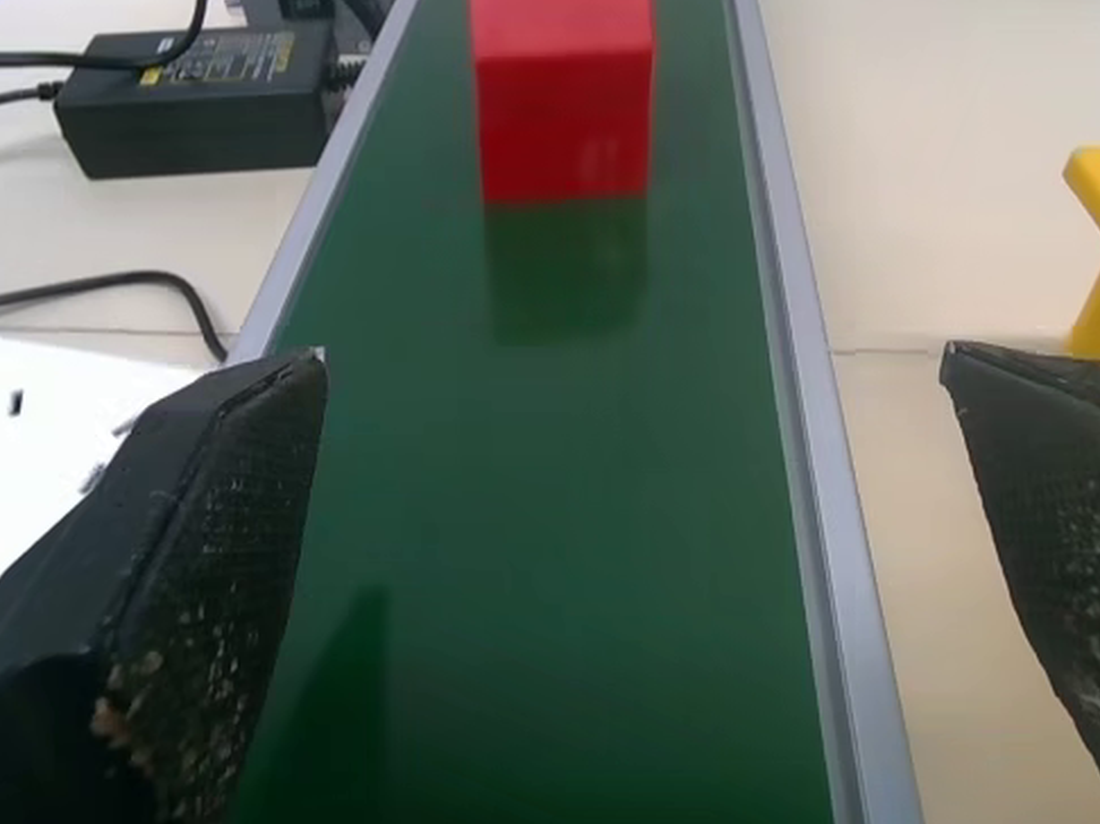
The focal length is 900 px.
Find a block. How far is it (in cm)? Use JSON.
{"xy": [555, 19], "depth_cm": 15.6}
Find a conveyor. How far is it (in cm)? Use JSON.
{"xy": [566, 494], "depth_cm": 12.0}
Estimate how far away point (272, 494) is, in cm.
8.2
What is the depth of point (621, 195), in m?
0.170
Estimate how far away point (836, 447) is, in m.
0.125
